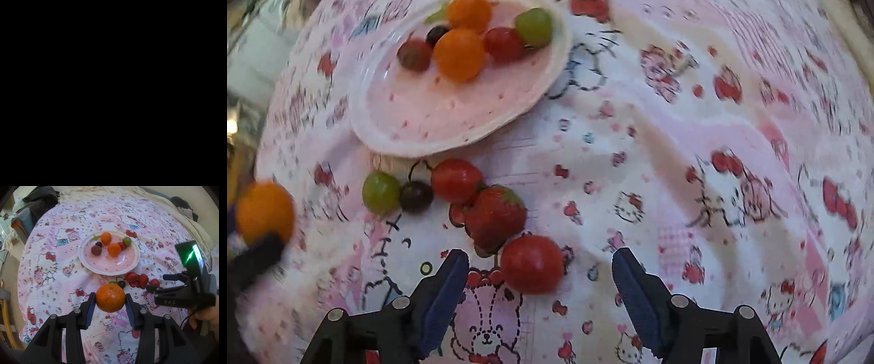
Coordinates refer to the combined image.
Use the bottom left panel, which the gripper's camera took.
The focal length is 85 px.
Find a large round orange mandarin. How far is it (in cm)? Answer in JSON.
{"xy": [110, 298], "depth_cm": 10.0}
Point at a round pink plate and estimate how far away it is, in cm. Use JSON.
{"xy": [109, 271], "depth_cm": 23.3}
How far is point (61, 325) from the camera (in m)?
0.061
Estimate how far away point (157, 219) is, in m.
0.413
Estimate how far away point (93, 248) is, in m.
0.254
